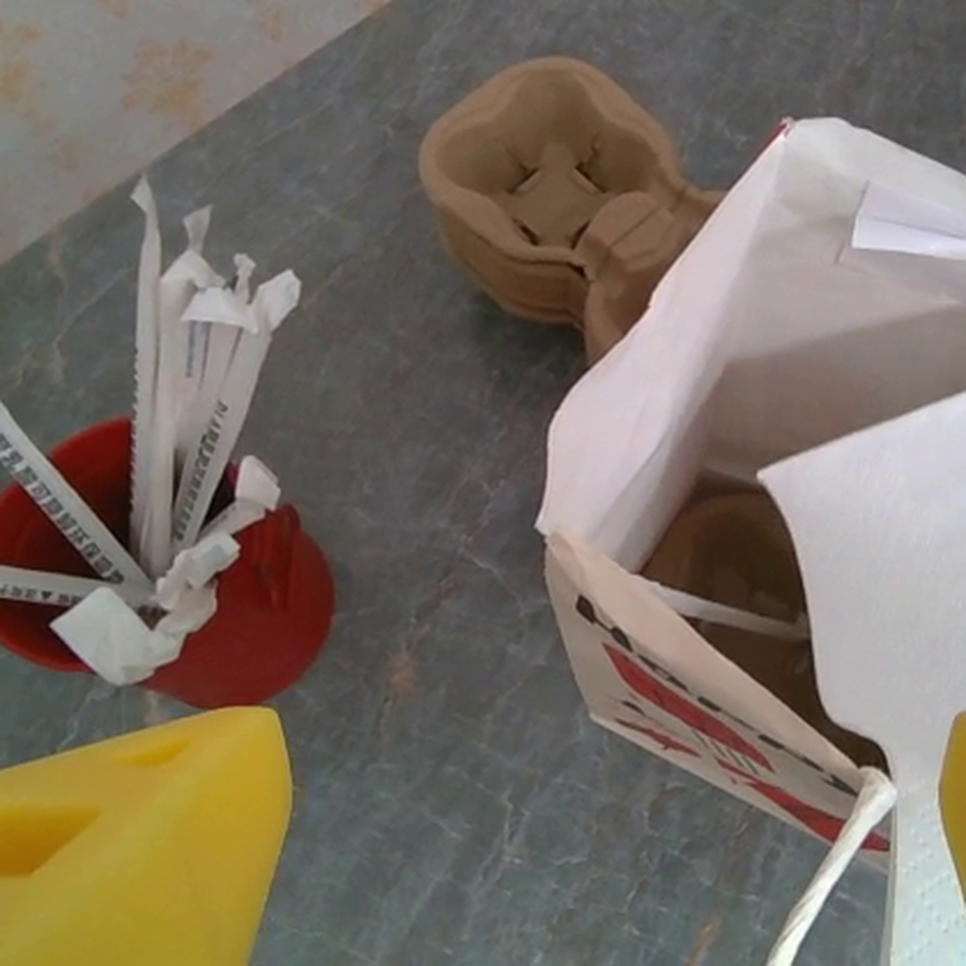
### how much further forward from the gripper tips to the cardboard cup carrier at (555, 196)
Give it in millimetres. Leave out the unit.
384

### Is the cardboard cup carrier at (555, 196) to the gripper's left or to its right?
left

